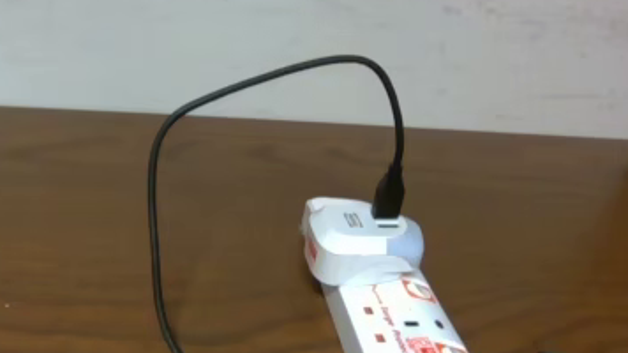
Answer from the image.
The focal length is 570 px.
**Question:** please estimate depth for the spot at (450, 117)
Use cm.
**Answer:** 67.6 cm

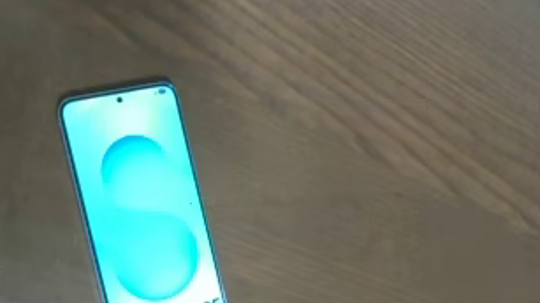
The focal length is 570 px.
**Question:** please estimate depth for the spot at (445, 32)
Use cm.
**Answer:** 46.9 cm

